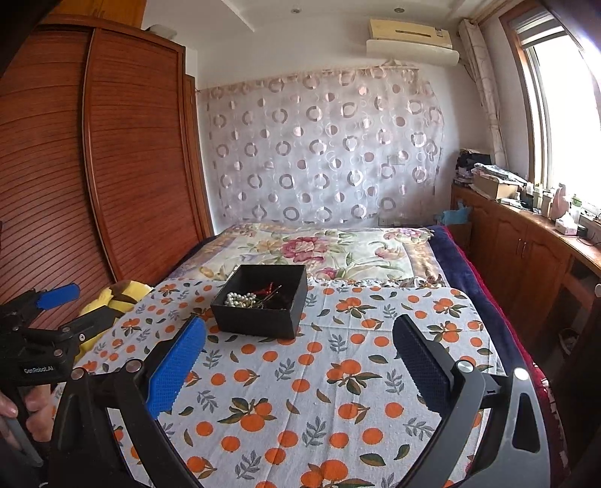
Tell me the distance from the viewpoint to the spot at 241,83. Answer in inches. Reply in plain English.
The spot at 241,83 appears at a camera distance of 69.8 inches.
Tell me the distance from the viewpoint to the spot at 310,394. Answer in inches. Reply in plain English.
The spot at 310,394 appears at a camera distance of 9.2 inches.
Tell me the distance from the viewpoint to the spot at 145,247. Answer in inches. Reply in plain English.
The spot at 145,247 appears at a camera distance of 37.7 inches.
Tell me the distance from the viewpoint to the spot at 343,89. Answer in inches. Reply in plain English.
The spot at 343,89 appears at a camera distance of 65.5 inches.
Tell me the distance from the viewpoint to the spot at 435,368. Answer in inches. Reply in plain English.
The spot at 435,368 appears at a camera distance of 2.5 inches.
Tell me the distance from the viewpoint to the spot at 480,196. Answer in inches. Reply in plain English.
The spot at 480,196 appears at a camera distance of 52.2 inches.
